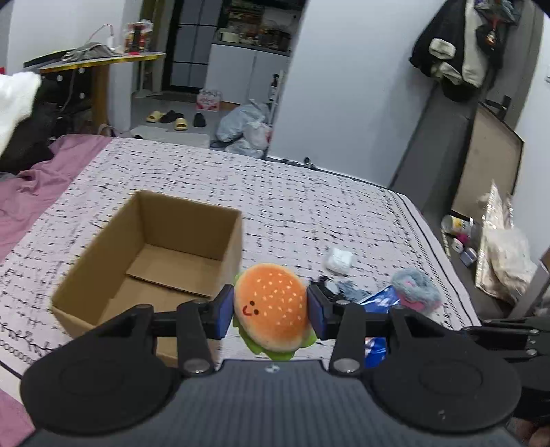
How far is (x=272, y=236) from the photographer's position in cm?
45.8

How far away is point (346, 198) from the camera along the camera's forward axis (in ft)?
2.071

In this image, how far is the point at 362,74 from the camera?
4.138 ft

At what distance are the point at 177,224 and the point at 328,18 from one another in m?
1.462

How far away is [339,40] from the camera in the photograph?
3.735 ft

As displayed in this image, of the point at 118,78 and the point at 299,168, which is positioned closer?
the point at 299,168

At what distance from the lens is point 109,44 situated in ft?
2.444

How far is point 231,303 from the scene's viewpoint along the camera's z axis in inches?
5.07

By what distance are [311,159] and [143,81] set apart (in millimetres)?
2472

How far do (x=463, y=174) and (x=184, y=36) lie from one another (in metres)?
3.284

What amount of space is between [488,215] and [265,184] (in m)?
0.678

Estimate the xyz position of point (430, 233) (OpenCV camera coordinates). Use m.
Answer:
(0.422, 0.009, 0.589)

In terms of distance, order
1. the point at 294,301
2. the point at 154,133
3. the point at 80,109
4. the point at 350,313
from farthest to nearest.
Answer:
the point at 154,133
the point at 80,109
the point at 294,301
the point at 350,313

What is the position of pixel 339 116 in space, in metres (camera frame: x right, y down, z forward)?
(0.427, -0.712, 1.457)

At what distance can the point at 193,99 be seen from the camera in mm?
2645

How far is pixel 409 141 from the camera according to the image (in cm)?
151.3

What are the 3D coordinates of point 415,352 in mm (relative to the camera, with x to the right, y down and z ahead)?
(41, 35, 59)

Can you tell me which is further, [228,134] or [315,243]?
[228,134]

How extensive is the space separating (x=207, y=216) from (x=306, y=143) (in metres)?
1.418

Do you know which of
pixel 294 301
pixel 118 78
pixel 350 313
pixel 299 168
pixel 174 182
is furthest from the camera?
pixel 118 78

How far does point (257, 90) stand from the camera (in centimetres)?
241.9

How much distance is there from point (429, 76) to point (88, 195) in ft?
5.799

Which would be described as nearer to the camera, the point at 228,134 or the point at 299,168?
the point at 299,168
